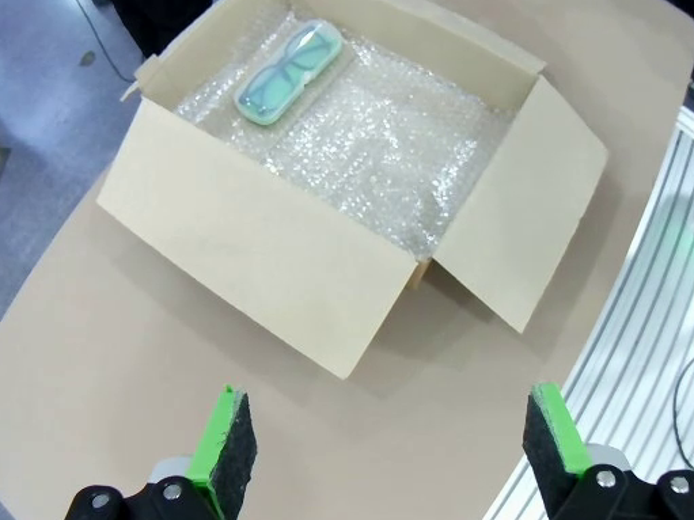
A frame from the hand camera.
(1) Which of the two, the spot at (351, 274) or the spot at (576, 281), is further from the camera? Reply in plain English.
Solution: The spot at (576, 281), I'd say.
(2) what's the real distance the spot at (576, 281) to the spot at (41, 340)
Use m. Round it. Reply in plain English.
Solution: Looks like 0.63 m.
(3) Please give distance of the spot at (402, 505) from the spot at (584, 340). Use m. Round it. Reply in plain English.
Solution: Just about 0.26 m.
